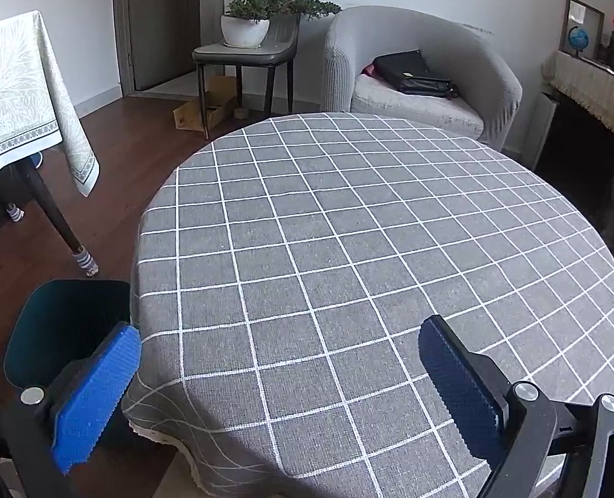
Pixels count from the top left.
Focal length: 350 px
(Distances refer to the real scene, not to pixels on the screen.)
As the crow flies, point column 347, row 190 to point column 559, row 107 is 144.2 cm.
As the crow flies, point column 563, row 100 to point column 340, row 29 is 104.2 cm.
As the crow flies, point column 74, row 149 to point column 331, row 141 is 55.7 cm.
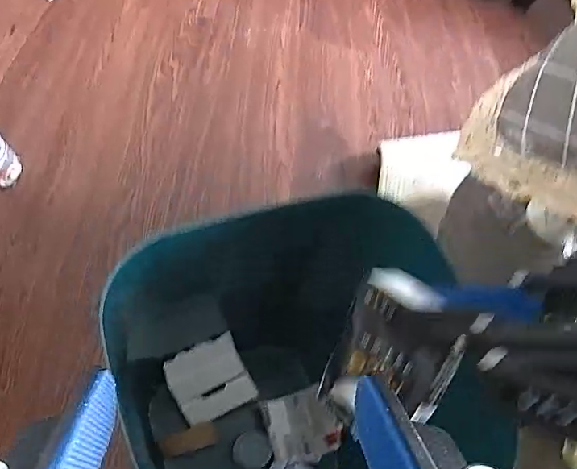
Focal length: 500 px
As the crow flies, point column 272, row 77 to point column 572, row 109 is 57.4 cm.
As the crow flies, point column 221, row 191 to point column 103, row 308 is 41.2 cm.
As the crow flies, point column 274, row 46 to point column 153, row 360 is 58.9 cm.
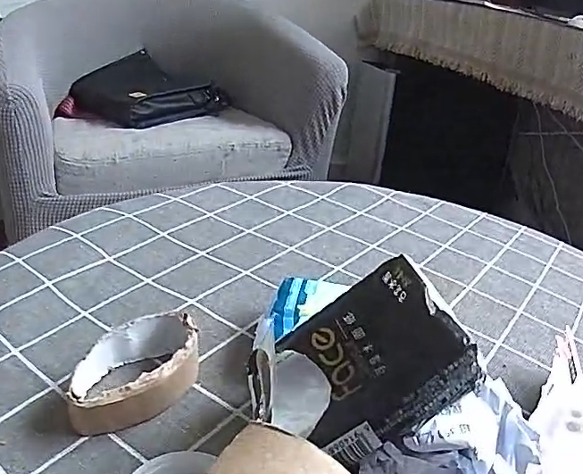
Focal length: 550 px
As the crow flies, point column 105, row 448 to point column 408, row 181 is 154.4 cm.
As the crow flies, point column 55, row 103 to point column 95, row 120 is 15.6 cm.
As the crow flies, point column 14, row 178 to point column 63, row 298 is 76.0 cm.
